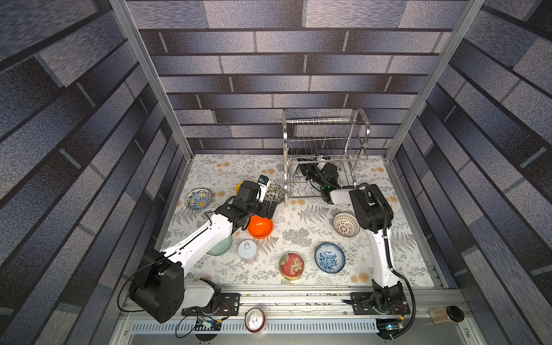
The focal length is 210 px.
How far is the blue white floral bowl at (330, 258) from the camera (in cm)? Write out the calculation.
Physical size ≈ 11.6 cm
Edges: (323, 271), (336, 244)
Size in pixels = sqrt((336 - 323)^2 + (271 - 244)^2) = 30 px
Depth = focal length * physical size / size in pixels = 210 * 11.6 / 30 = 81.2 cm
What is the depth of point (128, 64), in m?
0.77
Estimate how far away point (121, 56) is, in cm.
73.4
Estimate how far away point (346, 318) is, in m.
0.73
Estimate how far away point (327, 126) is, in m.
1.14
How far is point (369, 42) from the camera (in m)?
0.82
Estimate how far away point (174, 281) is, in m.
0.41
